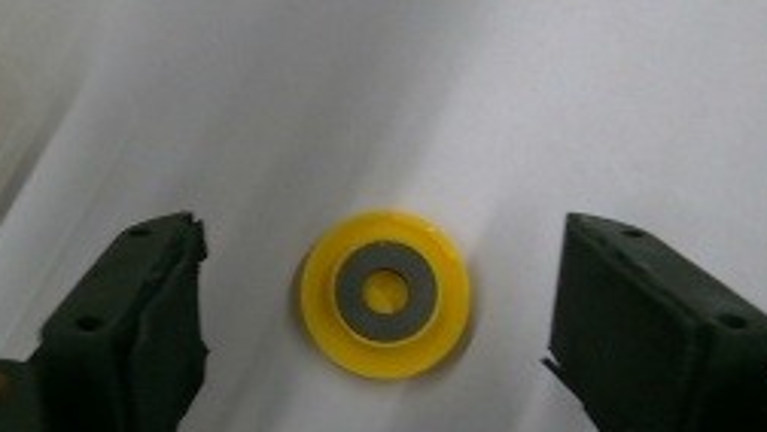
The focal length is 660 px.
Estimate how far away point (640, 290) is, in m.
0.08
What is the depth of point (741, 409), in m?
0.07
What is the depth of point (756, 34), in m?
0.13
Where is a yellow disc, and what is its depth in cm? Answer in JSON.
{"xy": [375, 360], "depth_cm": 11.6}
